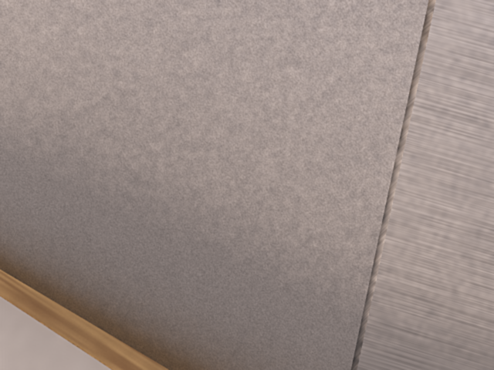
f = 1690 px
The distance from the camera to the point at [206, 301] is 71.0 cm.
Looking at the point at [194, 65] and the point at [116, 321], the one further back is the point at [116, 321].
The camera's distance to the point at [214, 15] comes out to 62.8 cm.
From the viewpoint of this photo, the point at [437, 159] is 59.4 cm away.
The point at [333, 354] appears at a camera distance of 67.9 cm.
